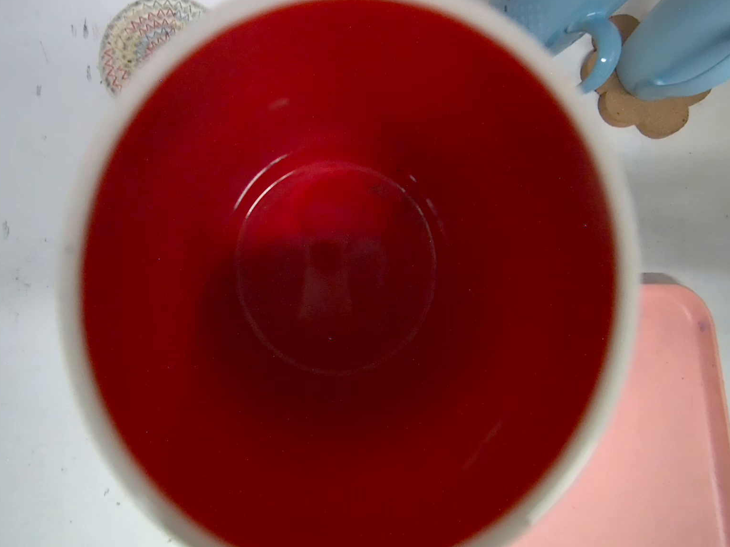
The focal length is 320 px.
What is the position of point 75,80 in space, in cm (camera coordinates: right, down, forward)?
(-23.5, -14.7, 23.3)

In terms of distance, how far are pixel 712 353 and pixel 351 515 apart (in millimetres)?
368

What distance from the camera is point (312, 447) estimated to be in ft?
0.266

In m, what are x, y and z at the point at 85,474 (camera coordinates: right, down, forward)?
(-0.198, 0.133, 0.210)

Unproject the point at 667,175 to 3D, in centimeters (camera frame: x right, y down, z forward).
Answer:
(27.8, -8.6, 32.5)

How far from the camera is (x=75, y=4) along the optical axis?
0.238 meters

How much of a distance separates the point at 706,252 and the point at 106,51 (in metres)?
0.545

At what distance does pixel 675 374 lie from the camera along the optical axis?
0.985ft

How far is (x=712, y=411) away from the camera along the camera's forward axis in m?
0.297

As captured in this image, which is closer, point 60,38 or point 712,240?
point 60,38

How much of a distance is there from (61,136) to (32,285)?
111mm

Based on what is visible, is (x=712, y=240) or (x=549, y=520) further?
(x=712, y=240)

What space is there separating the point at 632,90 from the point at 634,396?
25.3 cm

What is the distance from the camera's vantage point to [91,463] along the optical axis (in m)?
0.212

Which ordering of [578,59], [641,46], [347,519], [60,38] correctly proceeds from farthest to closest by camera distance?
[578,59]
[641,46]
[60,38]
[347,519]

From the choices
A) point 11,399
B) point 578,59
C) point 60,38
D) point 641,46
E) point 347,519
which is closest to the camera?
point 347,519

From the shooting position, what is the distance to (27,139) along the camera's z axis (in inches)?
8.73

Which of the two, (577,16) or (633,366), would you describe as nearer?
(577,16)

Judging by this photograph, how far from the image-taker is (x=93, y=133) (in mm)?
232

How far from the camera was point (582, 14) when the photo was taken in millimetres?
212

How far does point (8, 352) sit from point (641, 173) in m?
0.541

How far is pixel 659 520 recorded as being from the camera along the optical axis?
0.932ft

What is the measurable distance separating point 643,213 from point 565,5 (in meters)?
0.196
